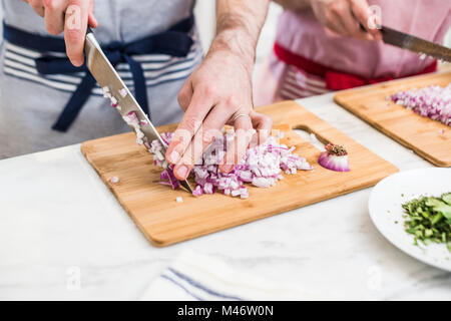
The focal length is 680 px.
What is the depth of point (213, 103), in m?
0.81
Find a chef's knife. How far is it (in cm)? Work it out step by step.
Pixel: (118, 84)
Endpoints: (86, 32), (190, 191)
Size in the image = sqrt((190 - 86)^2 + (191 - 32)^2) = 190 px
Real size: about 22.2 cm
Distance = focal length * real size / size in the image = 680 * 22.2 / 190 = 79.5 cm
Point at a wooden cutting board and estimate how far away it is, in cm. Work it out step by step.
Pixel: (222, 207)
Endpoints: (114, 195), (391, 165)
Size in the image = sqrt((391 - 114)^2 + (195 - 165)^2) = 279 px
Real size: about 32.4 cm
Distance = focal length * real size / size in the image = 680 * 32.4 / 279 = 79.0 cm
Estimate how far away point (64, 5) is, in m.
0.78
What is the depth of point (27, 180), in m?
0.81
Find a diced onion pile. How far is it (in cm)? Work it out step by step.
Pixel: (244, 173)
Endpoints: (157, 165), (310, 165)
Size in the image = 310 - 157 = 153 px
Real size: about 18.0 cm
Distance = focal length * real size / size in the image = 680 * 18.0 / 153 = 80.0 cm
